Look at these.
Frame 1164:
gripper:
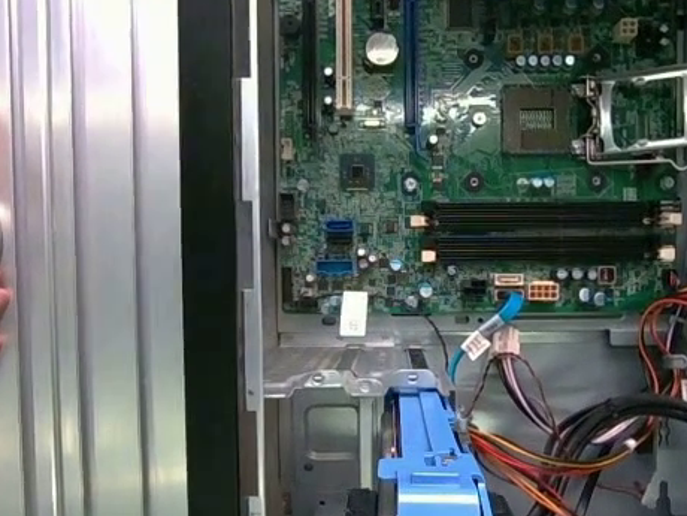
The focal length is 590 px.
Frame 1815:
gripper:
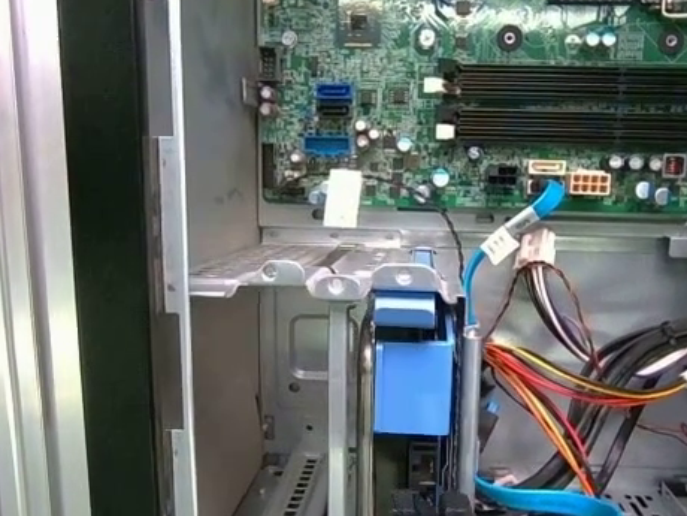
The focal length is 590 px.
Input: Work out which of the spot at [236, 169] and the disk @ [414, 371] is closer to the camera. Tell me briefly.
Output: the disk @ [414, 371]
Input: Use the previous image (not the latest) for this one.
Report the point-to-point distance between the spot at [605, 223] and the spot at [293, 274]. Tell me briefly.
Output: About 7.5 inches.
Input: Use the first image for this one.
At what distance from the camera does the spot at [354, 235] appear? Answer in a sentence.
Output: I'd say 14.2 inches.
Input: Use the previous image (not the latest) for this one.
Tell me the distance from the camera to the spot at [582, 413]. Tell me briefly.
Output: Somewhere near 12.6 inches.
